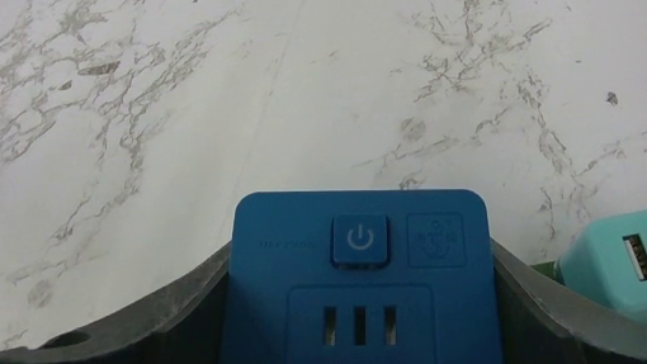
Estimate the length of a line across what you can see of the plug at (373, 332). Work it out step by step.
Real size ≈ 5.8 cm
Opposite edges: (222, 335), (500, 331)
Size in the image = √((500 − 222)² + (335 − 331)²) = 278 px
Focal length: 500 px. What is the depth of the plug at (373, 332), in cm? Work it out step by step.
Depth = focal length × real size ÷ size in the image = 500 × 5.8 ÷ 278 = 10.4 cm
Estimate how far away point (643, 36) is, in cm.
25.2
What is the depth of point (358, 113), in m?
0.254
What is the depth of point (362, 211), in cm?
11.4
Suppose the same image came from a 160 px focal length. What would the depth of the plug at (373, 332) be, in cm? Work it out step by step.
Depth = focal length × real size ÷ size in the image = 160 × 5.8 ÷ 278 = 3.3 cm
